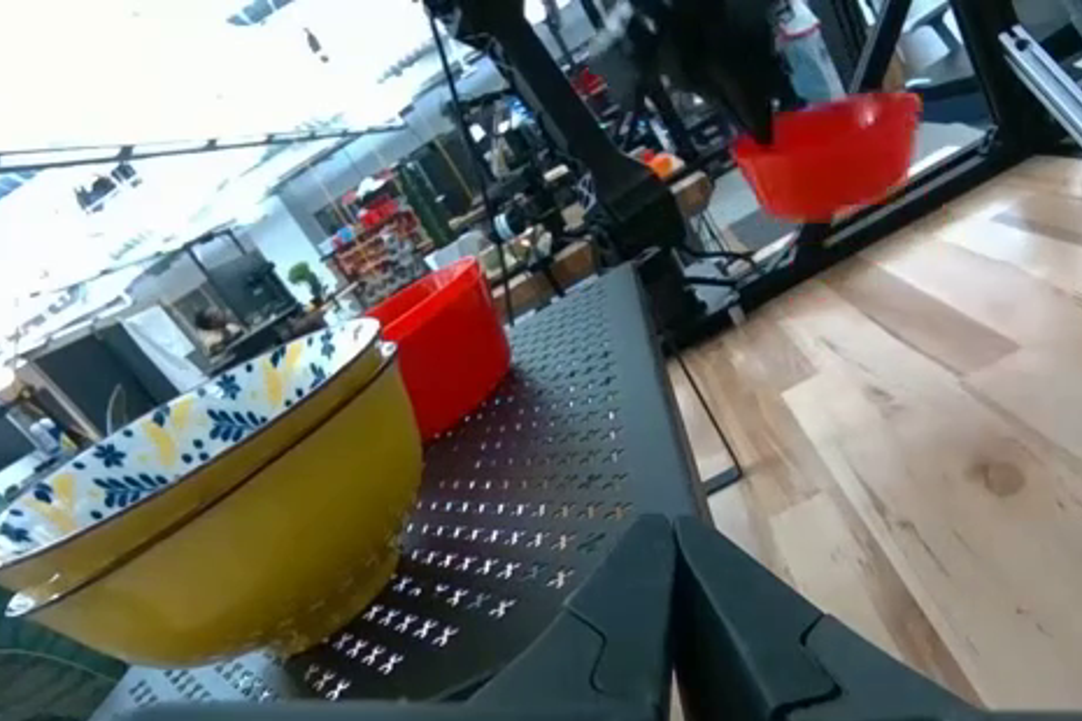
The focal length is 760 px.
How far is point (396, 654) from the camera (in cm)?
19.2
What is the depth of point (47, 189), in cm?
453.1
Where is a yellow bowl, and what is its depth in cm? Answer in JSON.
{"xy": [264, 573], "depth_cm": 19.7}
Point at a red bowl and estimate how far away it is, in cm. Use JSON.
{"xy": [831, 163], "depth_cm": 46.1}
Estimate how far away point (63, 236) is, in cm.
463.1
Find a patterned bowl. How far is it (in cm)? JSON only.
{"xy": [180, 431], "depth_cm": 27.0}
